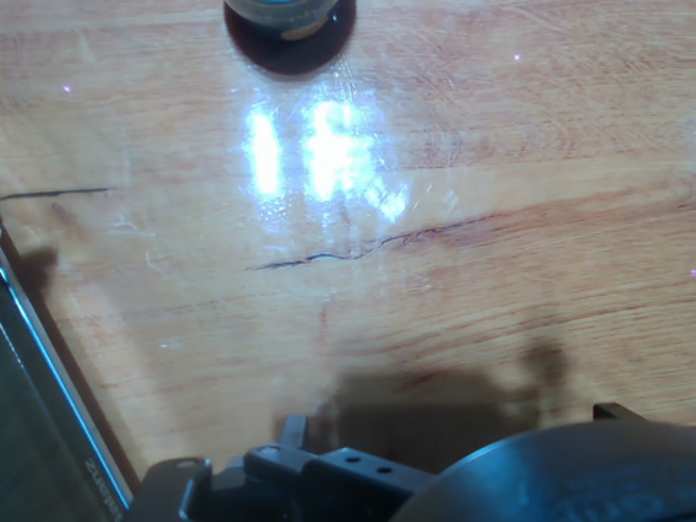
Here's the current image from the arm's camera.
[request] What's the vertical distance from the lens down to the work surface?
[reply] The camera is at 17 in.
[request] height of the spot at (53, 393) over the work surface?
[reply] Its height is 2 in.
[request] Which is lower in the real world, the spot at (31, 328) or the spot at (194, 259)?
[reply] It's the spot at (194, 259).
